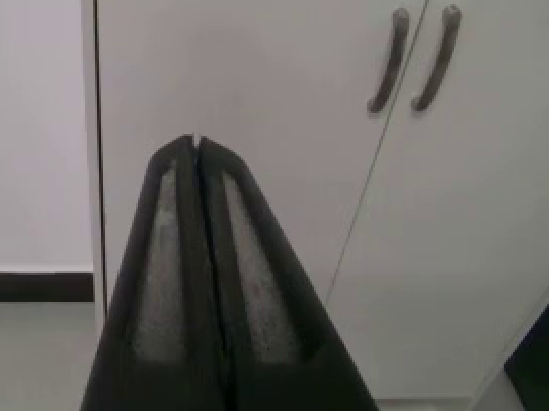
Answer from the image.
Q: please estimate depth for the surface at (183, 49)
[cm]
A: Around 54.7 cm.
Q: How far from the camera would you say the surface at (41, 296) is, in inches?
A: Around 47.1 in.
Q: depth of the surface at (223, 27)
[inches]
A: Around 21.3 in.
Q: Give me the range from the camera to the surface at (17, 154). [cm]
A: Around 97.0 cm.
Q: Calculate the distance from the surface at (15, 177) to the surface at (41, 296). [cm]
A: Around 29.5 cm.
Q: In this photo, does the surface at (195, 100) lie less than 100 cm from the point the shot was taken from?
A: Yes.
